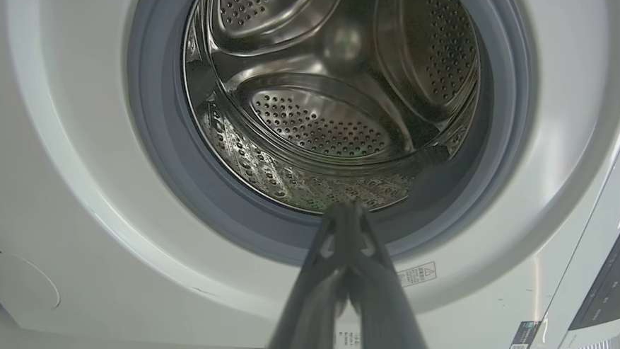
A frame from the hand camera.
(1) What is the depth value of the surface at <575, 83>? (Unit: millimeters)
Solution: 259
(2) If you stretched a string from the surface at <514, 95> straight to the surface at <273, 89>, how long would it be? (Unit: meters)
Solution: 0.510
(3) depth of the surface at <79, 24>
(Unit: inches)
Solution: 12.0
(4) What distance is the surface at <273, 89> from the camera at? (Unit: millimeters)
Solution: 710
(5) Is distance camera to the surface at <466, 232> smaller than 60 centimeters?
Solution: Yes.
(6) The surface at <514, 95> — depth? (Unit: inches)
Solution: 10.6
